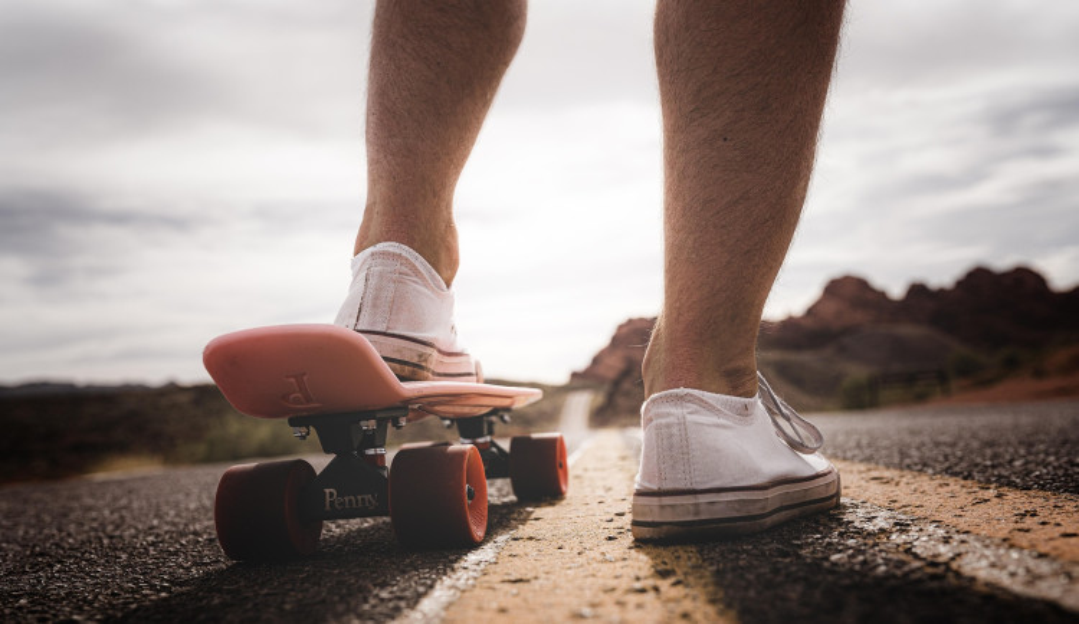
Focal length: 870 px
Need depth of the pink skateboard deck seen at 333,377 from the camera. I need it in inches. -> Seen from the camera, the pink skateboard deck seen at 333,377 lies at a depth of 21.7in.
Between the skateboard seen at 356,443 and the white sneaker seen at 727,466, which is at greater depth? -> Of the two, the skateboard seen at 356,443 and the white sneaker seen at 727,466, the farther is the skateboard.
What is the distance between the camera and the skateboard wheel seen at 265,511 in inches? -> Measured from the camera, the skateboard wheel seen at 265,511 is 22.9in away.
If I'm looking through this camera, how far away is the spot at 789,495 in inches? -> From the viewpoint of this photo, the spot at 789,495 is 21.3in away.
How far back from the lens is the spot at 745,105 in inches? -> The z-distance from the camera to the spot at 745,105 is 21.3in.
